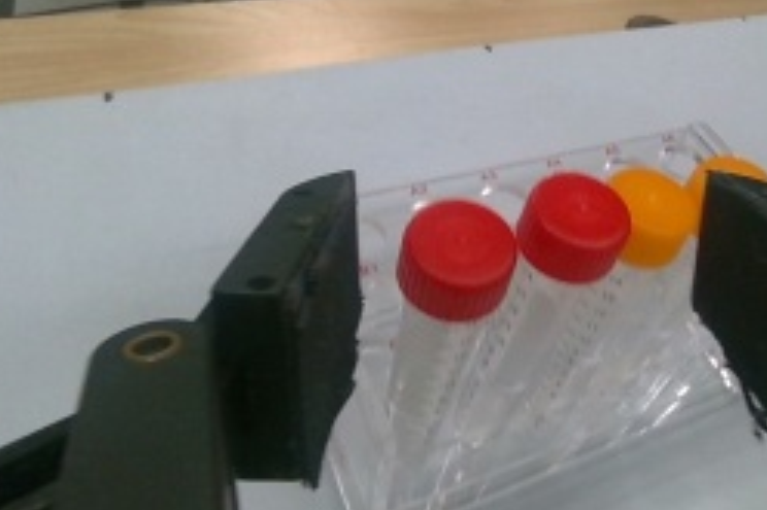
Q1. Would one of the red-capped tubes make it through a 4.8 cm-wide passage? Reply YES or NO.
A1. YES

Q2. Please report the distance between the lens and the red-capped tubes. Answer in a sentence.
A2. I'd say 12 cm.

